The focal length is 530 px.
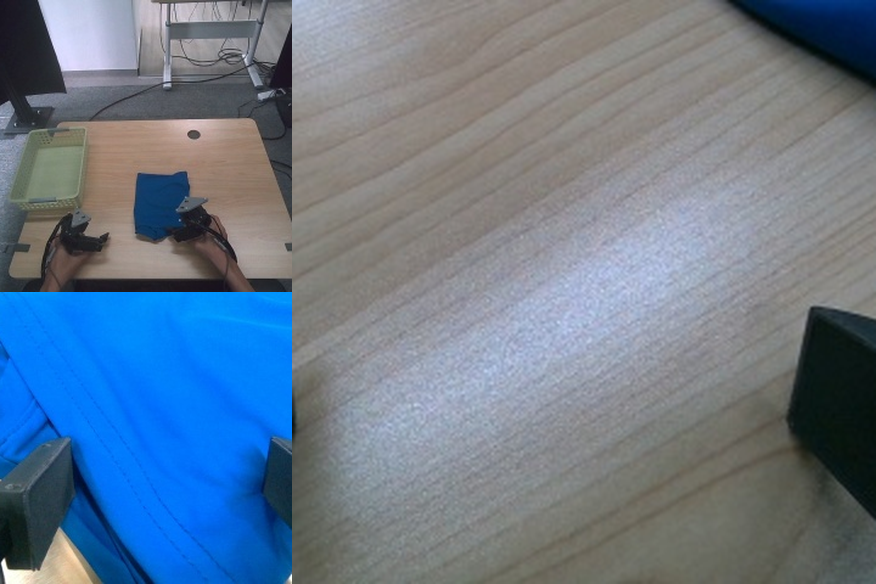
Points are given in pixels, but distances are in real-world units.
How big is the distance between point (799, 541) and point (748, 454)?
0.016 meters

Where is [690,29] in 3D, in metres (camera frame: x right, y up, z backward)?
(0.029, 0.074, -0.156)

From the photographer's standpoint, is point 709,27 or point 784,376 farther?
point 709,27

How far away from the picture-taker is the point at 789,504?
0.100 metres

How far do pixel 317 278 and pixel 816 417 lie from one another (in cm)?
9.6

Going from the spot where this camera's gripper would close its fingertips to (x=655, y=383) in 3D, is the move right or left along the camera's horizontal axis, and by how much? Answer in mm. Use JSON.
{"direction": "right", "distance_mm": 23}

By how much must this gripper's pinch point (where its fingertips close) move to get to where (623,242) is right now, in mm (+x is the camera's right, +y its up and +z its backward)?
(18, 19, -7)

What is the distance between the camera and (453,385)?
10.0cm

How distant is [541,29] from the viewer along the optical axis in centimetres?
15.0

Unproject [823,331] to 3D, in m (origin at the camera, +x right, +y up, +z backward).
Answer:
(0.035, -0.006, -0.087)

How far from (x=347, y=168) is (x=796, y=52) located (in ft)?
0.413

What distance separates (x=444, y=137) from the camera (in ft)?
0.417

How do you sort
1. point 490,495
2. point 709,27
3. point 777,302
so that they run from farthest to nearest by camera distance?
point 709,27, point 777,302, point 490,495

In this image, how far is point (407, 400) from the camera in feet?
0.318

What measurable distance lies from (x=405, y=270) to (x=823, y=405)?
3.17 inches

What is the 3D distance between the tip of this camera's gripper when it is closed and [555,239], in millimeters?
20

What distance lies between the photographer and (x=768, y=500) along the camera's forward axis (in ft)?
0.326

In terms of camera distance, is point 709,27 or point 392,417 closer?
point 392,417

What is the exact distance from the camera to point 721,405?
0.106 metres

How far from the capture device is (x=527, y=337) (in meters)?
0.106

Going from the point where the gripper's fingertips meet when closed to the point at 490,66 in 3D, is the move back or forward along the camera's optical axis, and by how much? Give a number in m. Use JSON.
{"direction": "forward", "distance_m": 0.027}

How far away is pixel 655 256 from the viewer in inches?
4.71

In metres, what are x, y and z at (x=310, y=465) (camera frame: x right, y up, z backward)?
(-0.049, -0.032, -0.089)

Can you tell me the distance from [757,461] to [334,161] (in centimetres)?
11.2

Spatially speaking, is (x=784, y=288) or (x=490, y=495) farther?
(x=784, y=288)

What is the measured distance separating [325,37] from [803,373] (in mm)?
144

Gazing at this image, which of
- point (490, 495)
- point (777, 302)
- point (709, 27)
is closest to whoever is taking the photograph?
point (490, 495)
